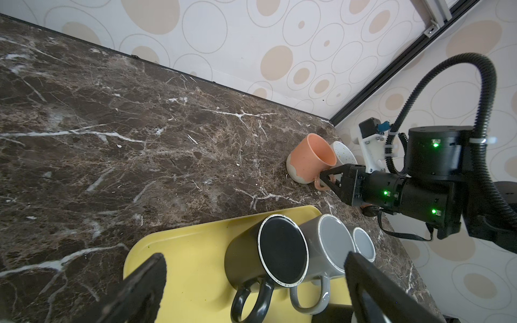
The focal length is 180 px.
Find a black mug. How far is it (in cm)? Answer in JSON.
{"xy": [266, 257], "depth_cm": 20.8}
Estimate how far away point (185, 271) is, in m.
0.241
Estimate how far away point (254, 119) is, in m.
0.510
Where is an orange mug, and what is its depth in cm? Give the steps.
Pixel: (311, 158)
Edges: (304, 183), (321, 137)
Apparent span = sqrt((321 - 304)^2 + (183 - 137)^2) = 49 px
Real span ≈ 11.8 cm
Depth = focal length * real span / apparent span = 180 * 11.8 / 49 = 43.3 cm
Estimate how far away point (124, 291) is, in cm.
6.8
